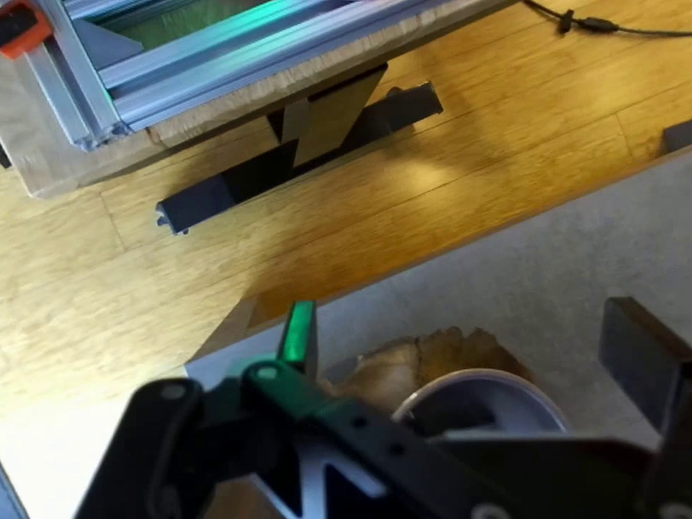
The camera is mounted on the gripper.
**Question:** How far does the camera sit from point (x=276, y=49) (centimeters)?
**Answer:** 41.6cm

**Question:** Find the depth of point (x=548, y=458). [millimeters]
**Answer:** 91mm

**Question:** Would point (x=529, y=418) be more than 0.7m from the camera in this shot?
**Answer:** no

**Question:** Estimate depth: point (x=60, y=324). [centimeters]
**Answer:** 114.0cm

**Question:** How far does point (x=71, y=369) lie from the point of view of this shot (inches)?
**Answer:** 44.8in

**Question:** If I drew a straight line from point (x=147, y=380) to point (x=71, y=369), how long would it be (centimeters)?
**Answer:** 15.7cm

